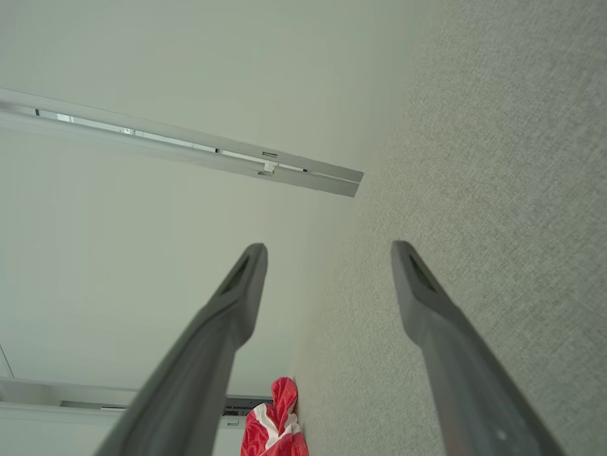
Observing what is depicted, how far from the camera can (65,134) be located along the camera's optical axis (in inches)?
27.30

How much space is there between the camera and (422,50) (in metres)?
0.317

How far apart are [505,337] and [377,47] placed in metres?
0.650

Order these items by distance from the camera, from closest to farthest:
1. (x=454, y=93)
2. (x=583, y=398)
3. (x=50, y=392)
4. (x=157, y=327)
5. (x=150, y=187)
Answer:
(x=583, y=398) → (x=454, y=93) → (x=150, y=187) → (x=157, y=327) → (x=50, y=392)

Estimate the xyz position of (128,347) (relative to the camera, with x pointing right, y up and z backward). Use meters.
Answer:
(-0.609, -0.417, -1.102)

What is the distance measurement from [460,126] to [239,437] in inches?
45.51

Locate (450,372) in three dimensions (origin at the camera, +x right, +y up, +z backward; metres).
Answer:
(0.031, -0.031, -0.065)

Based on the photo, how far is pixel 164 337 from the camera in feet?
3.558

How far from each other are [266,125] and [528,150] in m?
0.624

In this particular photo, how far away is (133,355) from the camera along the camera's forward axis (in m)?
1.127

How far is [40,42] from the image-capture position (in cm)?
60.6

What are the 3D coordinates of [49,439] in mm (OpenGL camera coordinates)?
(-866, -722, -1049)

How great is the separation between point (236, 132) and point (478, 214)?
24.89 inches

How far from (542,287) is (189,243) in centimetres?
86.1

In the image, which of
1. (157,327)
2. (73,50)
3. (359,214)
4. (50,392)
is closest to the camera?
(359,214)

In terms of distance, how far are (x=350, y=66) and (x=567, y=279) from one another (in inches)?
25.24

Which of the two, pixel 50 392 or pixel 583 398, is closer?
pixel 583 398

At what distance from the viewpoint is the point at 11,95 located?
0.649 m

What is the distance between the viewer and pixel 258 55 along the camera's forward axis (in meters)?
0.640

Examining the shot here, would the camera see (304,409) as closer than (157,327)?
Yes

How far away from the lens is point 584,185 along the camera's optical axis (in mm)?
131

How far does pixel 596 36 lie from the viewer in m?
0.133
